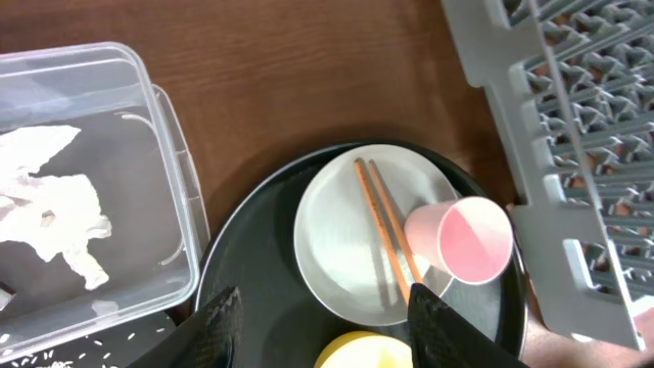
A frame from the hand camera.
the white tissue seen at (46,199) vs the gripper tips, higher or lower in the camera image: higher
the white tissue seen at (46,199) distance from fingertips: 0.28m
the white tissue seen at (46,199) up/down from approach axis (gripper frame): down 0.06m
